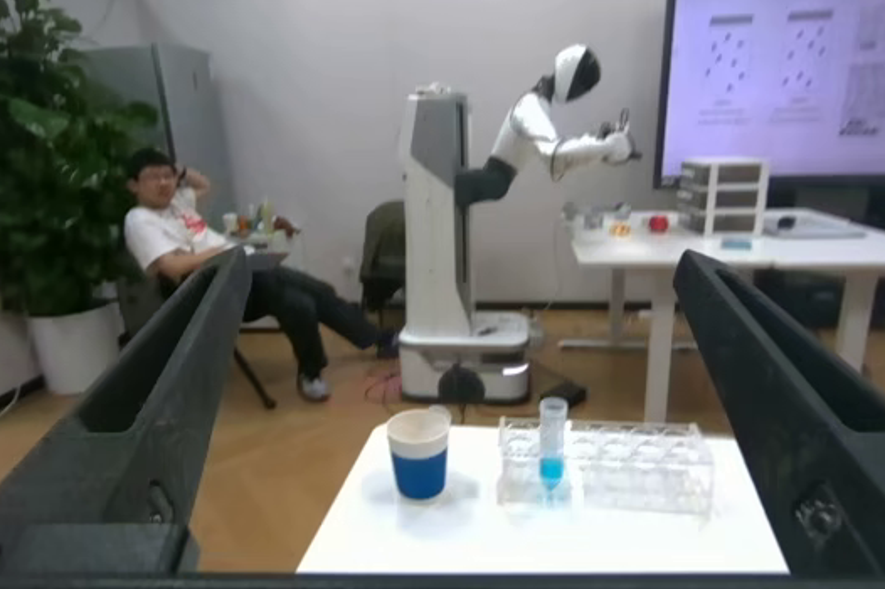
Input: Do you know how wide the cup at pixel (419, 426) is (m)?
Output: I'd estimate 0.065 m.
